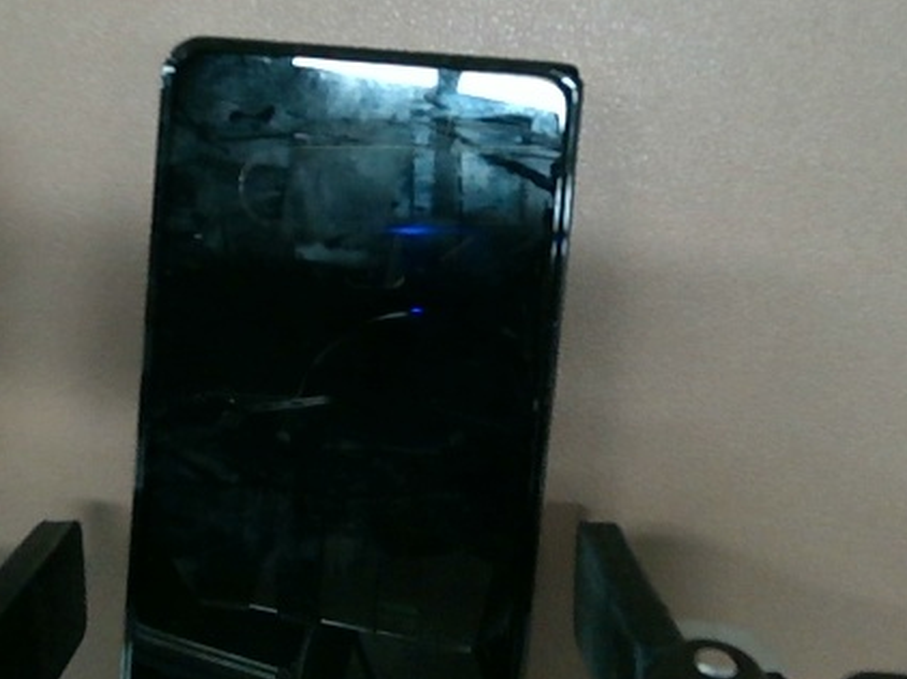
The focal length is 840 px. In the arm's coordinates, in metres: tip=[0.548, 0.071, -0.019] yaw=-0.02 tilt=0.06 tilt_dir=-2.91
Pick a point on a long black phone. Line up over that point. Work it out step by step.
Long black phone: at (353, 389)
Going straight down, the gripper lands at: (330, 541)
Error right in the image ~ 0.007 m
Error up in the image ~ 0.037 m
Image right, in the arm's axes = (cos(yaw), sin(yaw)) = (cos(-0.02), sin(-0.02)) = (1.000, -0.020)
Image up, in the arm's axes = (-sin(yaw), cos(yaw)) = (0.020, 1.000)
Move = error right * image right + error up * image up = 0.007 * (1.000, -0.020) + 0.037 * (0.020, 1.000) = (0.008, 0.037) m
New position = tip + move = (0.548, 0.071) + (0.008, 0.037) = (0.556, 0.108) m
Distance to move = sqrt(0.008**2 + 0.037**2) = 0.038 m
Already lined up (within 0.02 m)? 0.038 >= 0.02, so no
